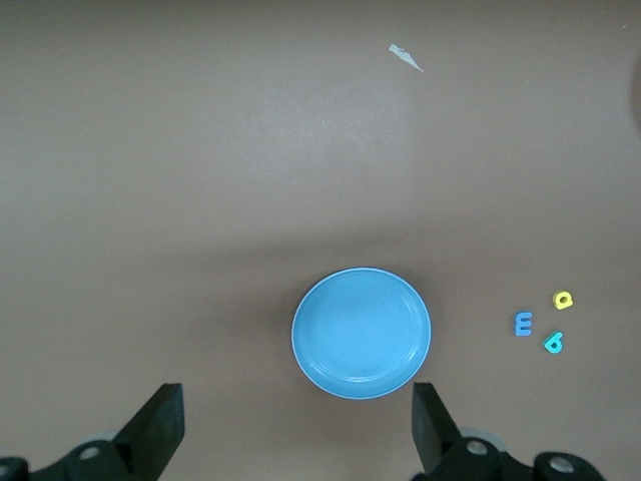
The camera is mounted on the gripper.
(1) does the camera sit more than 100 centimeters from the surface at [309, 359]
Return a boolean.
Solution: false
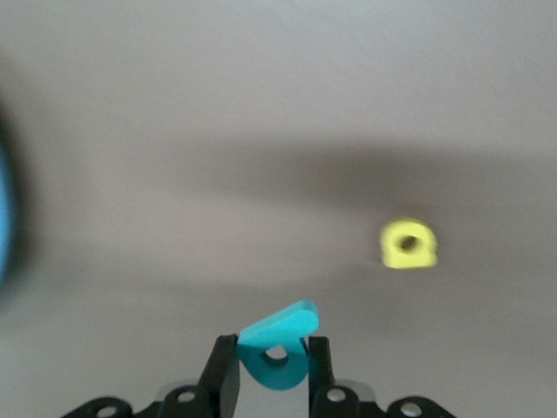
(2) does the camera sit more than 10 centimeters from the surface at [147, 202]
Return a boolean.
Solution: true
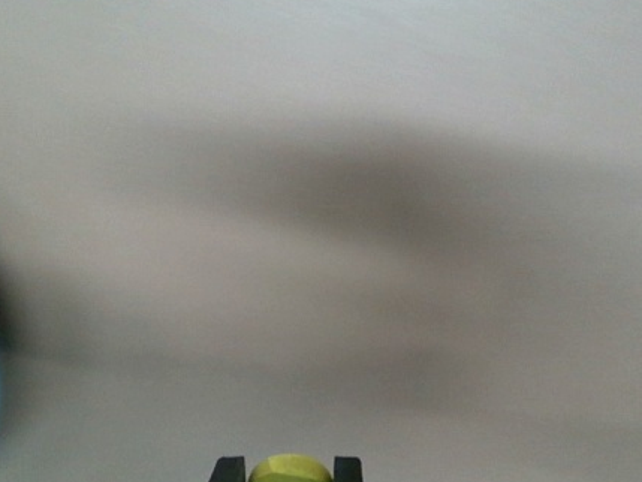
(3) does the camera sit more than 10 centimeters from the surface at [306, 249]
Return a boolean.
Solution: true
